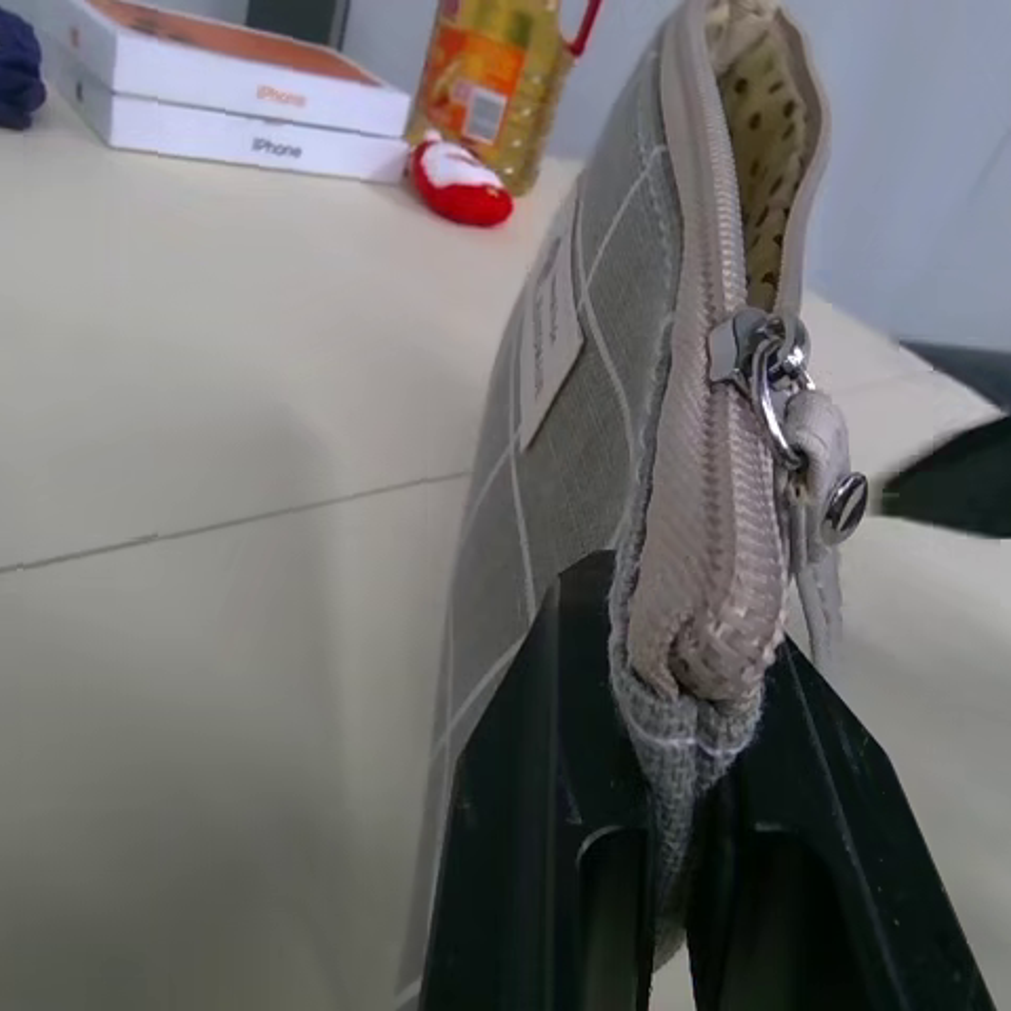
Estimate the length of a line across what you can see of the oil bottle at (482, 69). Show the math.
Physical size: about 9.9 cm
Edge pixels: (427, 49), (559, 98)
Size in the image = sqrt((559 - 427)^2 + (98 - 49)^2) = 141 px
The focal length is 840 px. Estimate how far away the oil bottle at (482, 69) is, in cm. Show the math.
Distance from the camera = focal length * physical size / size in the image = 840 * 9.9 / 141 = 59.0 cm
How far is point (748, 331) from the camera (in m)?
0.084
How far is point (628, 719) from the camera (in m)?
0.062
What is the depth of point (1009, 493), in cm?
15.9
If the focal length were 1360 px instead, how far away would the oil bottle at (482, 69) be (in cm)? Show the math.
Distance from the camera = focal length * physical size / size in the image = 1360 * 9.9 / 141 = 95.5 cm
